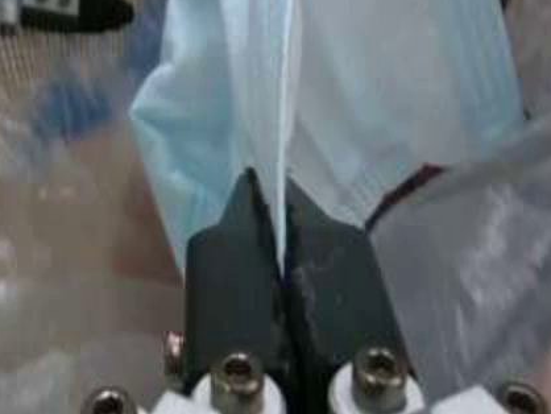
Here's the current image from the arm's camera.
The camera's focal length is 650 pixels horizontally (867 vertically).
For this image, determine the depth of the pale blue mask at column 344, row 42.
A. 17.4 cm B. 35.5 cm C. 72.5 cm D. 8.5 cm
A
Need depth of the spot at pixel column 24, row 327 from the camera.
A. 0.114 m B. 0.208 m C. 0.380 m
B
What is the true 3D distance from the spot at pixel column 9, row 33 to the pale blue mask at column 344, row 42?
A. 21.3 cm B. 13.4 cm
B
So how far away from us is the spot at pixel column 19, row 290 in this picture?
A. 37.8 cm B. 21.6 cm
B
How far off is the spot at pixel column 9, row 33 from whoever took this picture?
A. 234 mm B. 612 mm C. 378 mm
A
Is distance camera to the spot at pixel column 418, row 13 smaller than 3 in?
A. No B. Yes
A
